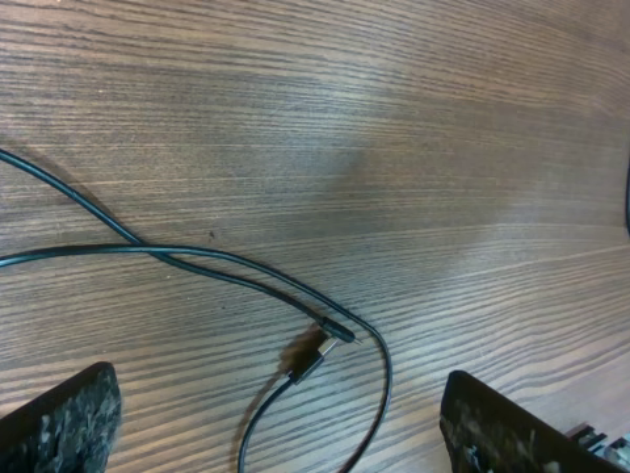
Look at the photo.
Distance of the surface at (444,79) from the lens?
Its depth is about 25.4 cm.
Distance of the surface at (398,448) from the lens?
Its depth is about 31.9 cm.
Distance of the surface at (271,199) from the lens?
Its depth is about 20.9 cm.
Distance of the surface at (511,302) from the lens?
Its depth is about 35.5 cm.
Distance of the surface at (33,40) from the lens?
Its depth is about 14.2 cm.
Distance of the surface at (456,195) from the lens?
Its depth is about 28.4 cm.
